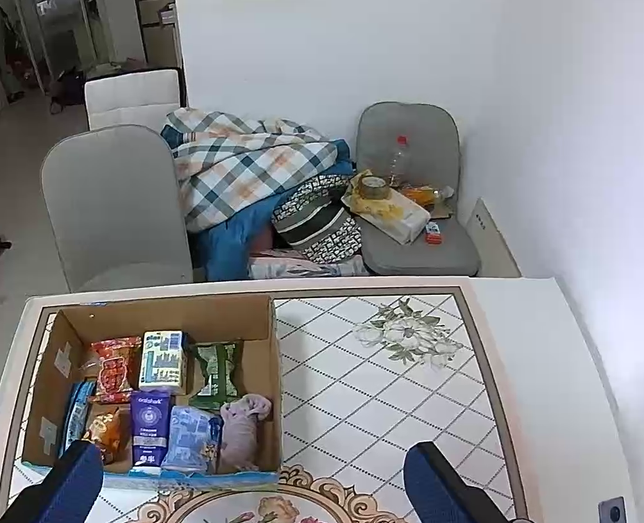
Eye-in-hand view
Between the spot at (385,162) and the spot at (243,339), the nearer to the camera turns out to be the spot at (243,339).
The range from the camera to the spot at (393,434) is 0.5 metres.
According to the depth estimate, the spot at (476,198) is 1.3 metres from the camera.
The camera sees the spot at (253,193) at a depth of 1.1 metres.
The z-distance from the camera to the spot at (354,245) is 1.2 metres.
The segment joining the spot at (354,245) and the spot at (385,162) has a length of 0.3 metres.
